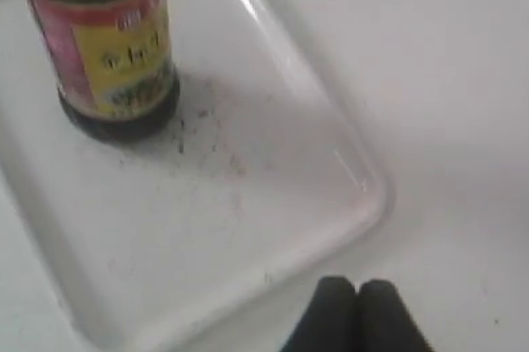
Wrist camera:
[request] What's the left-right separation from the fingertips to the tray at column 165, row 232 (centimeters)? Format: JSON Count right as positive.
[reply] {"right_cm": -10.6}
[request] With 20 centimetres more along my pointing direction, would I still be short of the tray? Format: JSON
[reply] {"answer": true}
